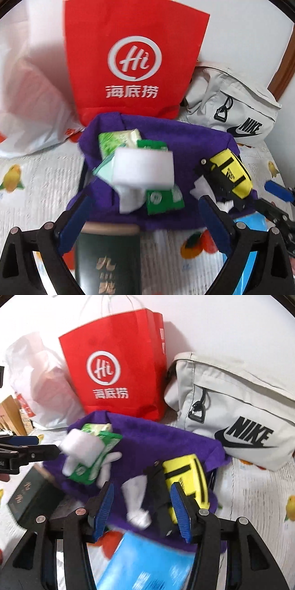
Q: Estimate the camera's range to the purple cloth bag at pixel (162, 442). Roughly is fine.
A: 0.30 meters
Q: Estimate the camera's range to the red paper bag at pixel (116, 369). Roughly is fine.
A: 0.26 meters
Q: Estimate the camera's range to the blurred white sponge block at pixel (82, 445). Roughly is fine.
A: 0.22 meters
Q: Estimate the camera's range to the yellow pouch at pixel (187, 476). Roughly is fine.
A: 0.20 meters
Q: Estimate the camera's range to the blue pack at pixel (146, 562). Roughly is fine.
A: 0.11 meters
